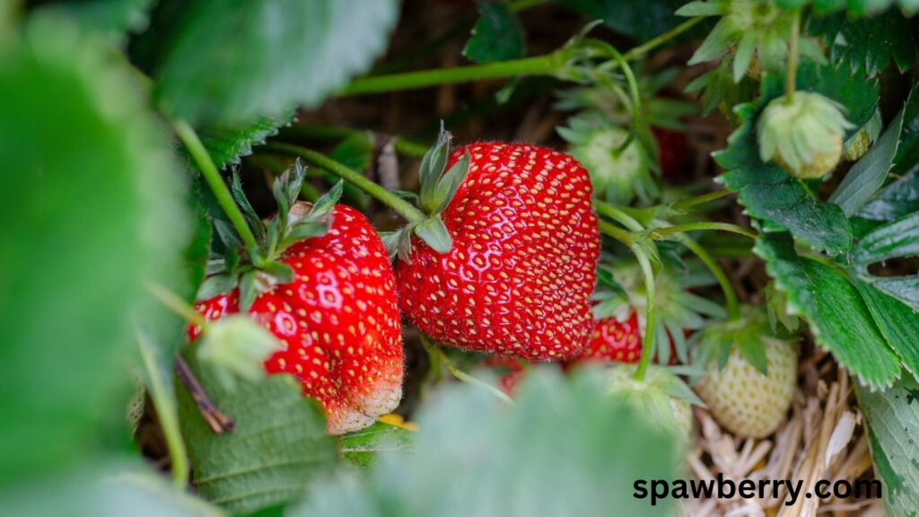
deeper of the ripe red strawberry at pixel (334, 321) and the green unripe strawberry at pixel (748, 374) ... green unripe strawberry
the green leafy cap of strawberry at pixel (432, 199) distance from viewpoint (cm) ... 25.3
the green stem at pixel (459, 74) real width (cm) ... 0.3
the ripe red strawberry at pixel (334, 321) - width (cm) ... 3.5
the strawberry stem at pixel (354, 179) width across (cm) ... 0.2
